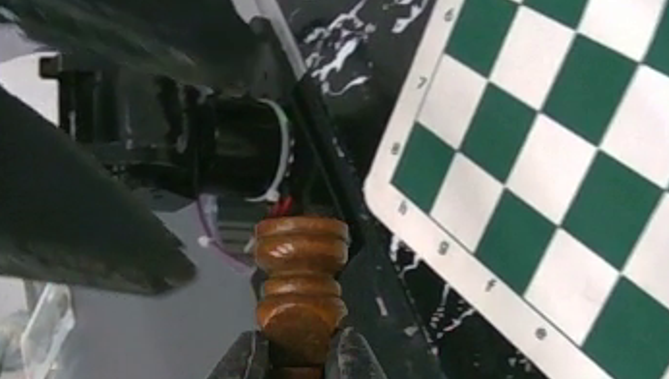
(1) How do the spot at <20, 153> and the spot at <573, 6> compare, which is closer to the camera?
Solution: the spot at <20, 153>
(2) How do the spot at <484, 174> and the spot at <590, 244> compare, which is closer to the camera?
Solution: the spot at <590, 244>
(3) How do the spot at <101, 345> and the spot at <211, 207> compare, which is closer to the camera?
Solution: the spot at <211, 207>
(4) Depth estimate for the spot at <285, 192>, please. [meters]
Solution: around 0.518 meters
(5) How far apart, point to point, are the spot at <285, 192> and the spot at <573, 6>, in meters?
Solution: around 0.220 meters
